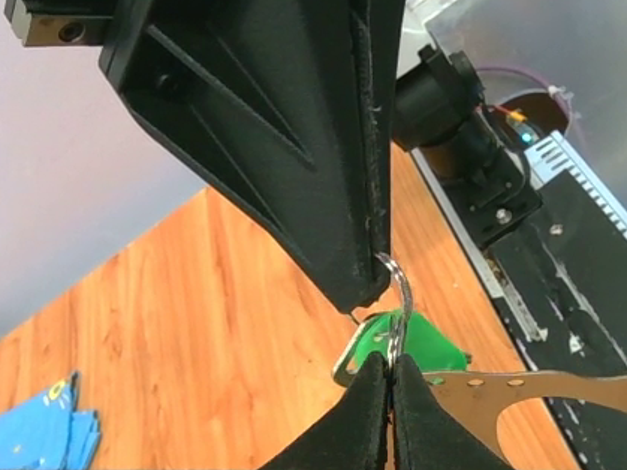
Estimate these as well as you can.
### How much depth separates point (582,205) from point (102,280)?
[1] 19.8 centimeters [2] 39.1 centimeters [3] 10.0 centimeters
[2] 39.1 centimeters

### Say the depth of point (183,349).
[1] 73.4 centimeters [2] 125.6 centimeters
[1] 73.4 centimeters

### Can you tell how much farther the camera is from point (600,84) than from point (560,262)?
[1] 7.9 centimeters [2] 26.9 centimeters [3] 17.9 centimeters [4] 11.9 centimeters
[1] 7.9 centimeters

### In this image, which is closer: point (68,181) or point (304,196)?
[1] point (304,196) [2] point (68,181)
[1] point (304,196)

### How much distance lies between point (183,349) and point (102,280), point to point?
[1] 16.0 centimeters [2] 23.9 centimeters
[2] 23.9 centimeters

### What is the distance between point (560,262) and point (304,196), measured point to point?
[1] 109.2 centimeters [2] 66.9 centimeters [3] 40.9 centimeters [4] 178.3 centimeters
[3] 40.9 centimeters

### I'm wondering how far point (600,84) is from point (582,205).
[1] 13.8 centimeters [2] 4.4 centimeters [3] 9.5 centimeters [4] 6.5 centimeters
[1] 13.8 centimeters

